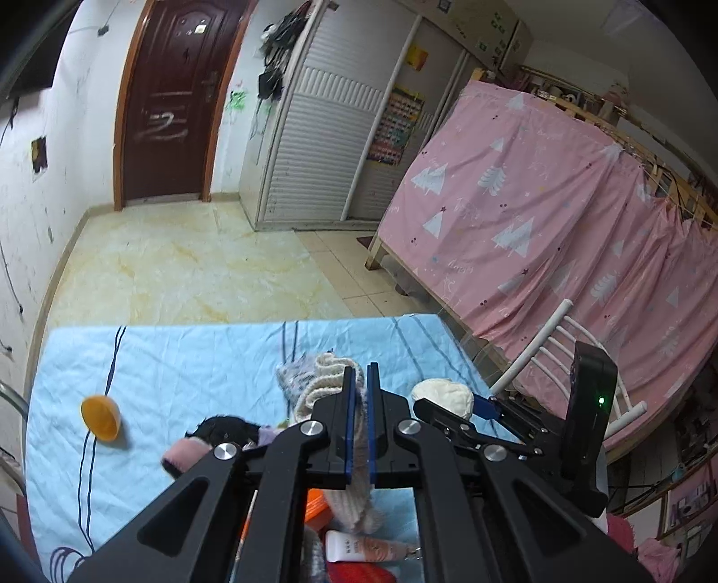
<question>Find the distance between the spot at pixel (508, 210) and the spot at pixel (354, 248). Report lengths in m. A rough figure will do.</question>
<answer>1.23 m</answer>
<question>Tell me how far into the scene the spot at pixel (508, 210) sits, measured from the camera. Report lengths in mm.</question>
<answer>1216 mm</answer>
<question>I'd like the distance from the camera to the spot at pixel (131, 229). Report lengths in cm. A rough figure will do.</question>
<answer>142 cm</answer>
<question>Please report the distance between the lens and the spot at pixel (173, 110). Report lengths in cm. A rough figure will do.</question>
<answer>132 cm</answer>
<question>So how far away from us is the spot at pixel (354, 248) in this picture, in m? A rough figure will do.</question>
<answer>2.15 m</answer>
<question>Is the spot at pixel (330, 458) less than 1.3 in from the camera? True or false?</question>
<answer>false</answer>
